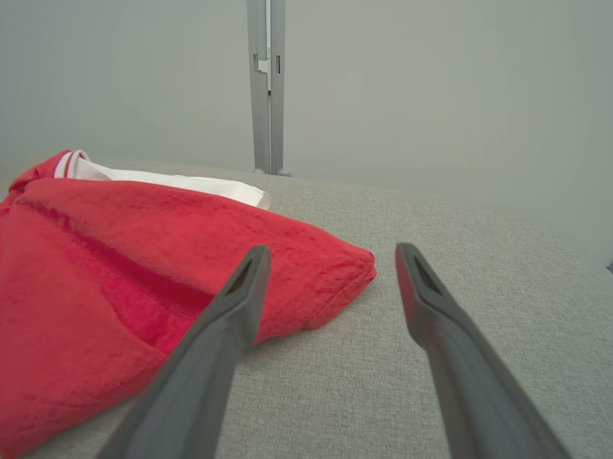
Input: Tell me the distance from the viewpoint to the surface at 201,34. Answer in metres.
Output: 0.686 meters
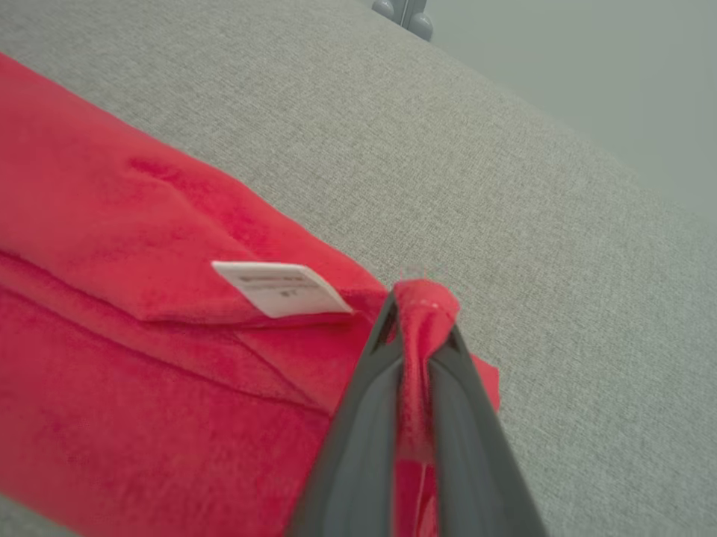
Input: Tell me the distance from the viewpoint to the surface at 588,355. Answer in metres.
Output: 0.175 meters
